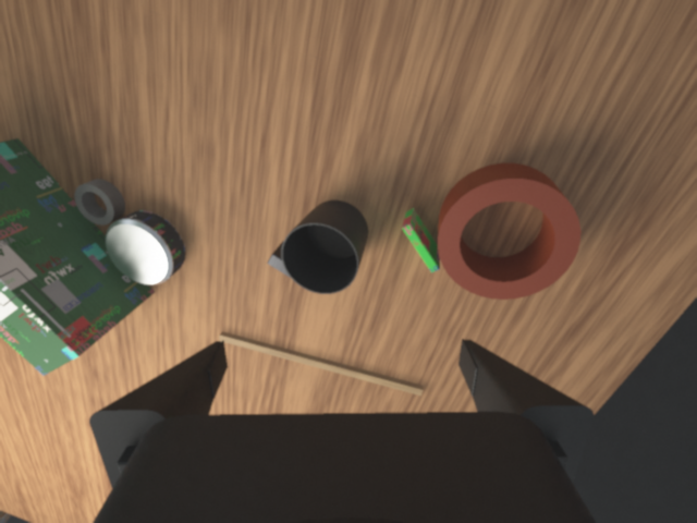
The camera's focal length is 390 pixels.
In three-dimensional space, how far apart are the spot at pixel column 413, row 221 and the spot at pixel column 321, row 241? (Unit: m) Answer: approximately 0.11 meters
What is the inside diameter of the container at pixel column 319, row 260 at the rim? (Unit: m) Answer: approximately 0.07 meters
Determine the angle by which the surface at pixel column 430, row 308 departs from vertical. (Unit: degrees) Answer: approximately 90°
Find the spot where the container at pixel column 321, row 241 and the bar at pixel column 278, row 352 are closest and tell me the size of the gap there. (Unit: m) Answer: approximately 0.15 meters
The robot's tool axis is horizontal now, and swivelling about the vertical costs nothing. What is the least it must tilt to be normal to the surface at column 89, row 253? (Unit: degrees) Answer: approximately 0°
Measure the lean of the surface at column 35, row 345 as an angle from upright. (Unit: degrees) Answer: approximately 90°
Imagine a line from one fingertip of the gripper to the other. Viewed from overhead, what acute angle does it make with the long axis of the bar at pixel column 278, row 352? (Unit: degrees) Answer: approximately 8°
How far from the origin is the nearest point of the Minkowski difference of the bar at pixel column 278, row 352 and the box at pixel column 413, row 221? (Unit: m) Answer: approximately 0.18 meters
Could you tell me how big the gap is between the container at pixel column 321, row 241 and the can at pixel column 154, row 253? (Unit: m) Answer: approximately 0.15 meters
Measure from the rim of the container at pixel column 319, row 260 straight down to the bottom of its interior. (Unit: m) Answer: approximately 0.07 meters
